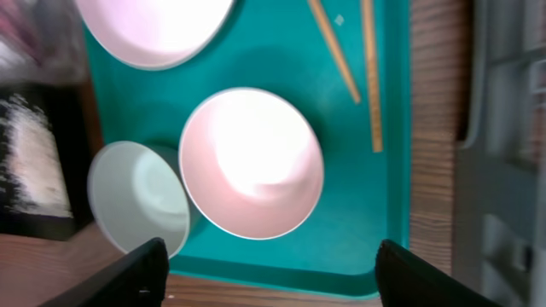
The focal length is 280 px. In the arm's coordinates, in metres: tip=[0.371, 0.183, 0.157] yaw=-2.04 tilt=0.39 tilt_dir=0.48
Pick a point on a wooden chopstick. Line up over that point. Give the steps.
Wooden chopstick: pixel (368, 38)
Going straight down, the gripper lands at: (323, 165)
Offset right in the image ≈ 0.027 m
Offset up in the image ≈ 0.095 m
Image right, in the arm's axes = (cos(yaw), sin(yaw)) = (cos(-2.04), sin(-2.04)) = (-0.452, -0.892)
Image up, in the arm's axes = (-sin(yaw), cos(yaw)) = (0.892, -0.452)
Move = offset right × image right + offset up × image up = 0.027 × (-0.452, -0.892) + 0.095 × (0.892, -0.452) = (0.073, -0.067) m
Goal = tip + move = (0.371, 0.183) + (0.073, -0.067) = (0.444, 0.116) m
Distance to move = √(0.073² + (-0.067)²) = 0.099 m
Already lined up (within 0.02 m)? 0.099 ≥ 0.02, so no
